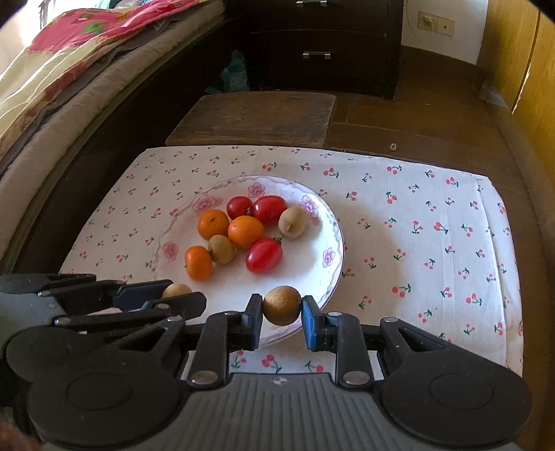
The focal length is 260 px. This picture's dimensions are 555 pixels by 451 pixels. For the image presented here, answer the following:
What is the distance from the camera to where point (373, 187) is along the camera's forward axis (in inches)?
11.40

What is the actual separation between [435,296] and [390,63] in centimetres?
80.5

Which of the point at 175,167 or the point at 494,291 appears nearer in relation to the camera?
the point at 494,291

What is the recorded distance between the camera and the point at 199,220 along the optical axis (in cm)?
26.2

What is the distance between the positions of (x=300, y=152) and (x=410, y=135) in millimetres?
558

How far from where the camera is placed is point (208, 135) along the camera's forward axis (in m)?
0.39

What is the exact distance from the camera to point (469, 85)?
2.708 ft

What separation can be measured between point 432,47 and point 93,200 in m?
1.36

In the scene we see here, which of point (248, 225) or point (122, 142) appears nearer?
point (248, 225)

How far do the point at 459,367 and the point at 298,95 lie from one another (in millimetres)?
462

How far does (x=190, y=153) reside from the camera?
0.38 meters

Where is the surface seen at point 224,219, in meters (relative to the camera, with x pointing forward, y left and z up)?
(0.259, 0.057, 0.022)

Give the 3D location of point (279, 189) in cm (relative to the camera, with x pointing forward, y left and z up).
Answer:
(27.2, 0.1, 5.5)

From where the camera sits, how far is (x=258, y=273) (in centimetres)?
23.8

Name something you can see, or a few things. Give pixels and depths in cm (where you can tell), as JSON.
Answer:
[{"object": "dark wooden board", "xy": [256, 118], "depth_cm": 38.9}, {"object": "cherry-print cloth", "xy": [433, 225], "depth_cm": 25.0}, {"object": "brown fruit", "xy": [281, 305], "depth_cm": 13.6}, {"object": "white floral plate", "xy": [312, 263], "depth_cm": 23.9}, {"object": "bed", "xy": [69, 69]}]

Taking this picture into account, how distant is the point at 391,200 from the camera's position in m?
0.28

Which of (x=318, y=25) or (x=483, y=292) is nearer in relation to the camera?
(x=483, y=292)

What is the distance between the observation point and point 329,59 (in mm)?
701
